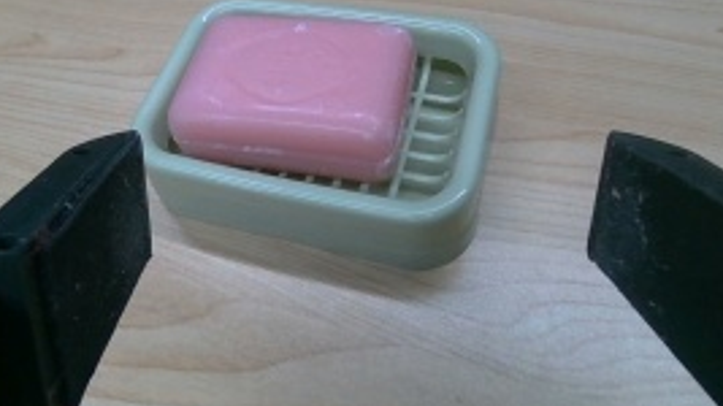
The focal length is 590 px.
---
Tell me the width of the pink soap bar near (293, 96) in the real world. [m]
approx. 0.076 m
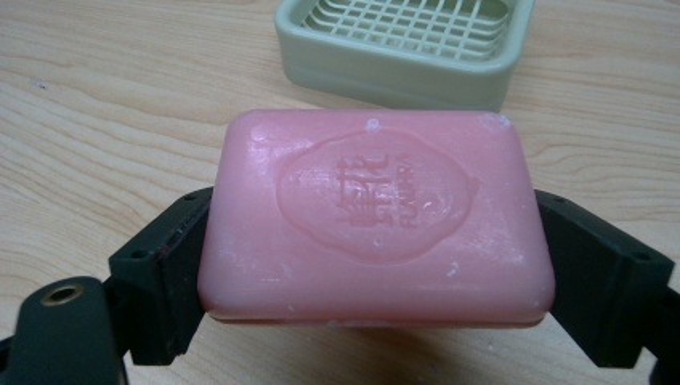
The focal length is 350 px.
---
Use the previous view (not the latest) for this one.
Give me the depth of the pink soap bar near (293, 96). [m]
approx. 0.190 m
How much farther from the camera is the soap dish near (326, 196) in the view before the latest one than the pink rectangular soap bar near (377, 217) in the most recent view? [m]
0.107 m
